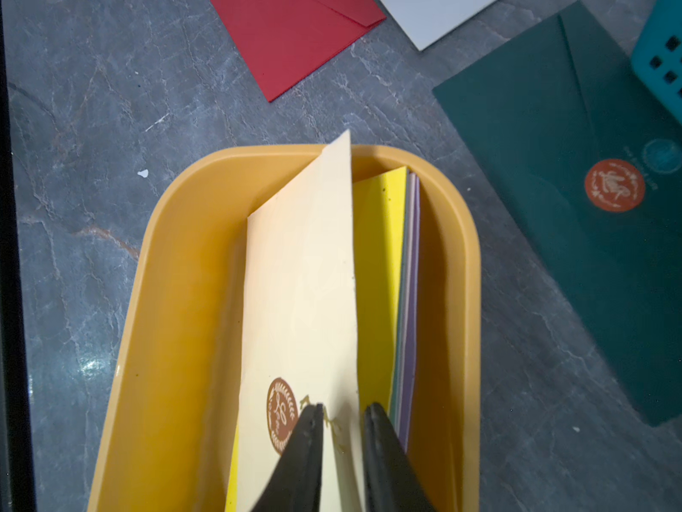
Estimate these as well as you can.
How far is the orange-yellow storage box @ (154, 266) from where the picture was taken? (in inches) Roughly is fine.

6

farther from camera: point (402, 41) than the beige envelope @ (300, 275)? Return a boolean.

True

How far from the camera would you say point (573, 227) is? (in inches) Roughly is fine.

7

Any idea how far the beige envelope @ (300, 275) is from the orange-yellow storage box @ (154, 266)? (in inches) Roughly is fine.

3

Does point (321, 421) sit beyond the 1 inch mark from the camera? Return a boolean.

True

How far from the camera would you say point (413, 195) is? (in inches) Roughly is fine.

5

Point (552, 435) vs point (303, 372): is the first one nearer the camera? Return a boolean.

False

